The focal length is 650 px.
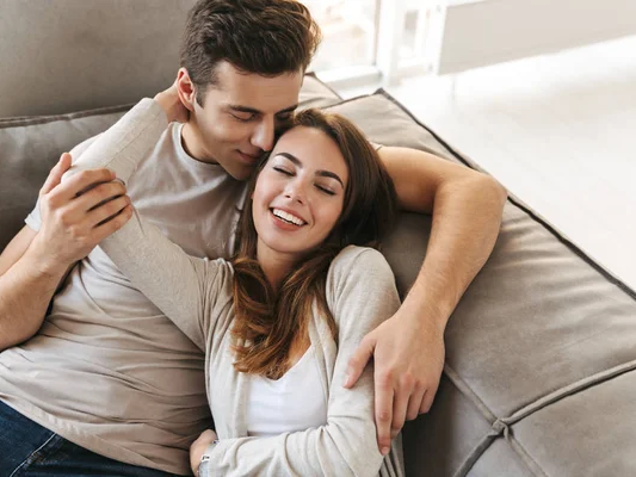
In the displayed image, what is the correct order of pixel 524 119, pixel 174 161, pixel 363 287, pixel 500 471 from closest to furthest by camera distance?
1. pixel 500 471
2. pixel 363 287
3. pixel 174 161
4. pixel 524 119

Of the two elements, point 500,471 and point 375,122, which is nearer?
point 500,471

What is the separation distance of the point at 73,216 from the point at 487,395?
27.7 inches

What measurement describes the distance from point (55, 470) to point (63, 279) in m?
0.40

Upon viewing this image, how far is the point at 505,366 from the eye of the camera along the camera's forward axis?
1.02 metres

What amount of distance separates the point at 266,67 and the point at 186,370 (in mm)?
611

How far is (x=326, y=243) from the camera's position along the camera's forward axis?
130cm

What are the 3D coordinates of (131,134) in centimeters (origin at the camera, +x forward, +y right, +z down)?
(125, -36, -20)

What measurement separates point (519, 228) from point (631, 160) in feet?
5.40

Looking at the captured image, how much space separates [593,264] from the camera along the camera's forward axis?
4.01 ft

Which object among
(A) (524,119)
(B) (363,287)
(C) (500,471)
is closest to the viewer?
(C) (500,471)

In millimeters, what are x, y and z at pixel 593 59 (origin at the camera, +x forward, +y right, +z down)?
(3395, 1428, -930)

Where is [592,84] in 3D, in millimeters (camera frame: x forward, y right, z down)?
(3176, 1330, -749)

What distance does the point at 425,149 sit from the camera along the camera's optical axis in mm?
1487

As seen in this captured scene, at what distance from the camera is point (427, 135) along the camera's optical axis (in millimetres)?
1567

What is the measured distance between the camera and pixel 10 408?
3.87ft

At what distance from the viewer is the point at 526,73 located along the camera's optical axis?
3.26m

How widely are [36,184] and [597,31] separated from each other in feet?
8.94

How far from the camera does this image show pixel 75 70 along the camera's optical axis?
1.64 meters

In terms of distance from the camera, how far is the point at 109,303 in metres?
1.27

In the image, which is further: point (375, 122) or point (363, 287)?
point (375, 122)

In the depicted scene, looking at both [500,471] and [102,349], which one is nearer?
[500,471]

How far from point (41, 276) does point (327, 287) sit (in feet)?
1.66
